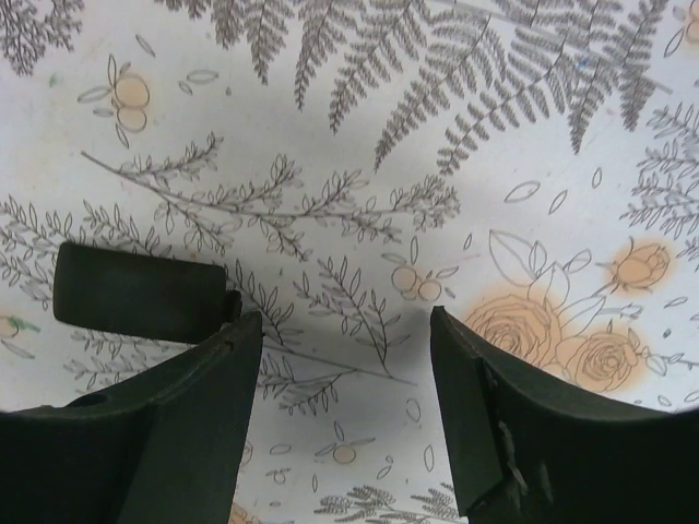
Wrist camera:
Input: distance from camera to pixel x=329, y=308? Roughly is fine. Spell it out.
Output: Fifteen centimetres.
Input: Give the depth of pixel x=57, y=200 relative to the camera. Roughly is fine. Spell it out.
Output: Fourteen centimetres.
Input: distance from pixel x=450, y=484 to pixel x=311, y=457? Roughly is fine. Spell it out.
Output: Six centimetres.
